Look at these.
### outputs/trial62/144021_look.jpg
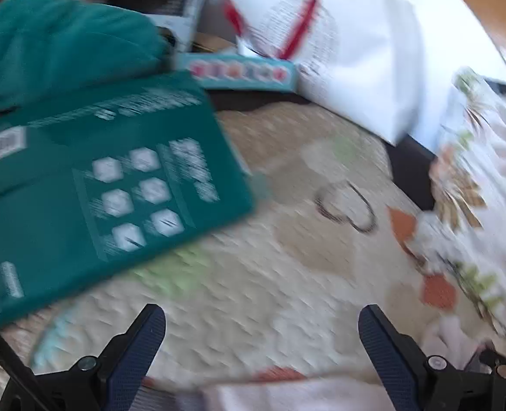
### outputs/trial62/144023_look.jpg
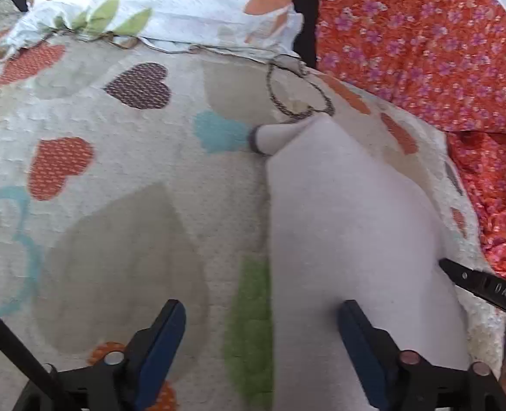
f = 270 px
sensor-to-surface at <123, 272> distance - 5.6 inches.
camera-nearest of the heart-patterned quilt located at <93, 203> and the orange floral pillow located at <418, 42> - The heart-patterned quilt.
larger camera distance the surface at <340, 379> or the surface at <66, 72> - The surface at <66, 72>.
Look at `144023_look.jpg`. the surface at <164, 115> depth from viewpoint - 8.7 inches.
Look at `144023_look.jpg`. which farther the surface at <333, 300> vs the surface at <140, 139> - The surface at <140, 139>.
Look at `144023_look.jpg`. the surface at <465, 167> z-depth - 18.6 inches.
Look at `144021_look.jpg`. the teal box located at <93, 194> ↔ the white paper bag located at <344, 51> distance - 17.6 inches.
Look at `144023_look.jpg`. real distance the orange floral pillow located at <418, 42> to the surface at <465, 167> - 12.0 inches.
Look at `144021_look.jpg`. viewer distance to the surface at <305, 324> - 9.4 inches.
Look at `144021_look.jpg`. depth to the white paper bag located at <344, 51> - 15.8 inches.
